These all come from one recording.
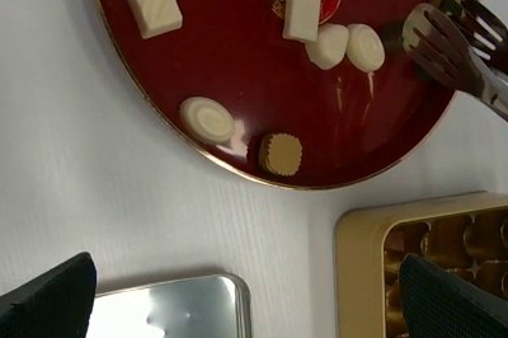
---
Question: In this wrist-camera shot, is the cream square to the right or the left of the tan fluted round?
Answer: left

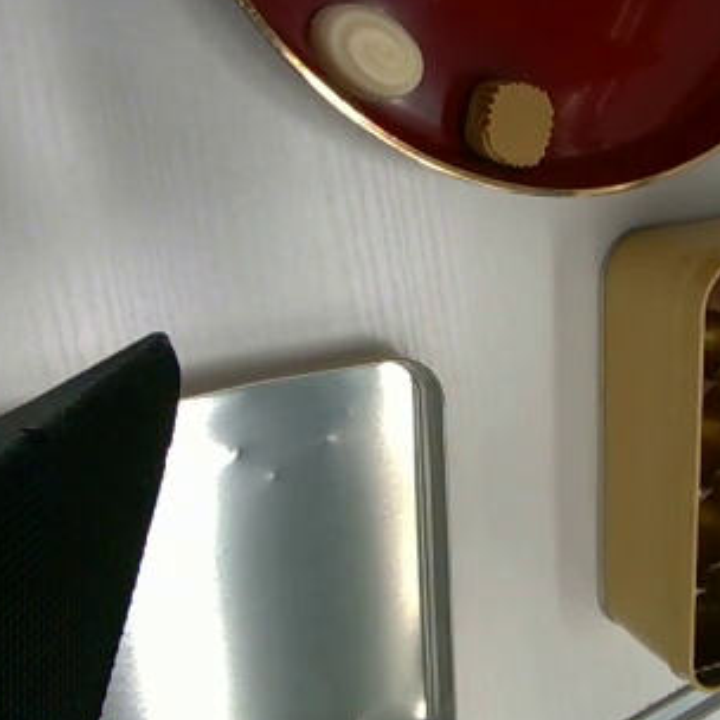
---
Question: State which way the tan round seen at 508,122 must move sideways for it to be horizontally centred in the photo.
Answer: left

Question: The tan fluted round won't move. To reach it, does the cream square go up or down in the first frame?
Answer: down

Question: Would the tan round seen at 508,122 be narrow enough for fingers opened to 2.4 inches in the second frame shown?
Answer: Yes

